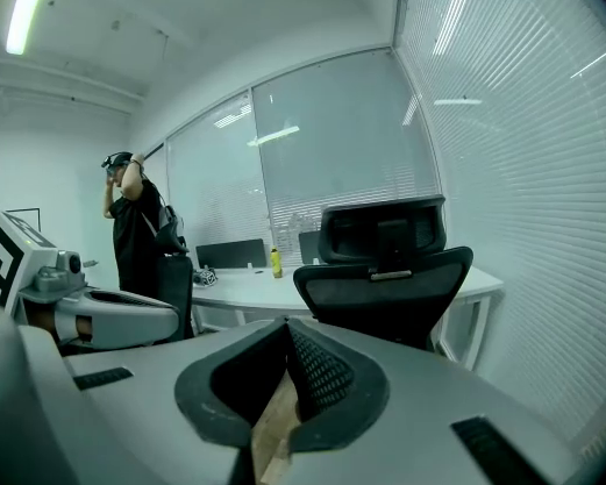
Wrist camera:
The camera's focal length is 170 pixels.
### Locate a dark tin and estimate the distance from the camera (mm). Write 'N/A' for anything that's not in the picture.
N/A

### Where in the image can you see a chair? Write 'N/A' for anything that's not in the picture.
(x=383, y=277)

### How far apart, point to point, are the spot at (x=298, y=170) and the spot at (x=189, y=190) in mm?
1202mm

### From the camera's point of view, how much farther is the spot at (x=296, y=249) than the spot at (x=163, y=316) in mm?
1207mm

